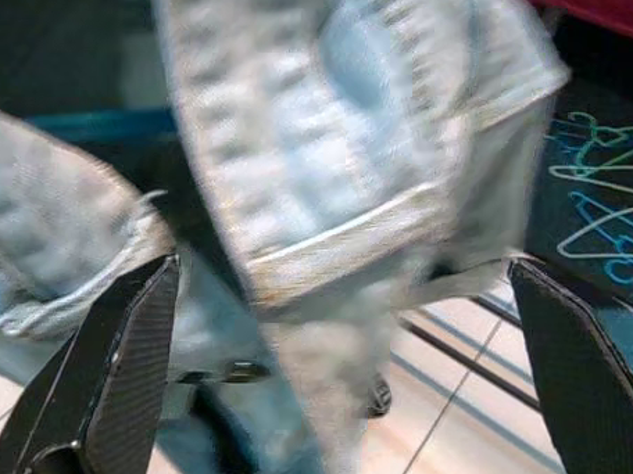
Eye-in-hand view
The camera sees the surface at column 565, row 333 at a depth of 9.3 centimetres.
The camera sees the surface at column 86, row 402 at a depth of 7.2 centimetres.
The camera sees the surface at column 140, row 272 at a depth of 10.2 centimetres.
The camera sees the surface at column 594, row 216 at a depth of 110.7 centimetres.
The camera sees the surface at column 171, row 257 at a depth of 10.8 centimetres.
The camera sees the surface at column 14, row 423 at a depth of 7.3 centimetres.
